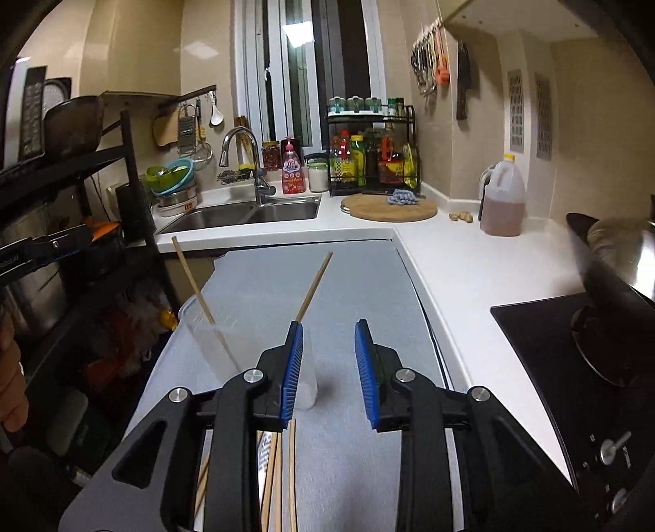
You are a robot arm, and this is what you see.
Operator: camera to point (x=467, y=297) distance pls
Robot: 397 mm
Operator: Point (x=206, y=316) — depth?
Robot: 251 mm
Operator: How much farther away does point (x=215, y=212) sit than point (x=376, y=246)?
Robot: 432 mm
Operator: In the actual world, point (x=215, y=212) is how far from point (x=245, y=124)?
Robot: 505 mm
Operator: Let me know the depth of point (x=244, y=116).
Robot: 1105 mm
